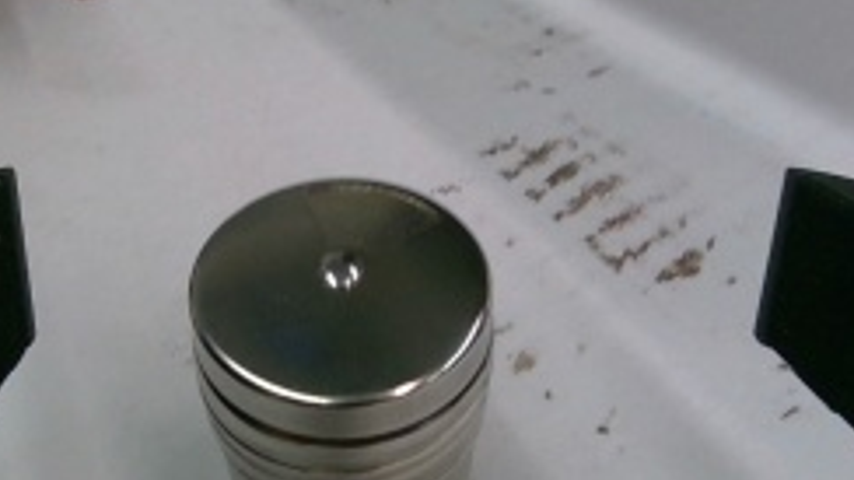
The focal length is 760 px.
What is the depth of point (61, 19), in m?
0.337
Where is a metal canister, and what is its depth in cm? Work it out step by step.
Position in the image: (344, 275)
Opposite edges: (201, 374), (488, 374)
Size in pixels = 488 - 201 = 287 px
Actual size ≈ 3.6 cm
Distance from the camera = focal length · actual size / size in pixels = 760 · 3.6 / 287 = 9.5 cm
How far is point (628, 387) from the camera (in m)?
0.173
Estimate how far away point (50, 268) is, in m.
0.216
